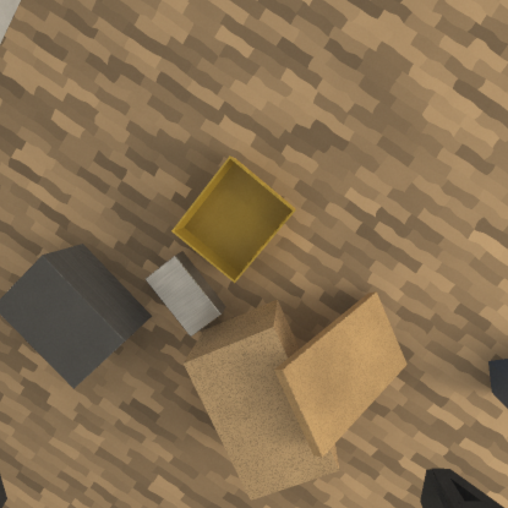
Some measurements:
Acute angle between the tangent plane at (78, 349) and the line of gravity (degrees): 90 degrees
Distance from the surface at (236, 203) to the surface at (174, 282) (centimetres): 9.4 cm
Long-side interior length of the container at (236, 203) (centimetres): 8.0 cm
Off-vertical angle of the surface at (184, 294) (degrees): 90 degrees
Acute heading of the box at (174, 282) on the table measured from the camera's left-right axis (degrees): 53 degrees
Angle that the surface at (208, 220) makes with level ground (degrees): 0 degrees
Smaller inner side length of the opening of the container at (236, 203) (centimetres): 6.9 cm
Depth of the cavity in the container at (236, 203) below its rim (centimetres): 3.8 cm
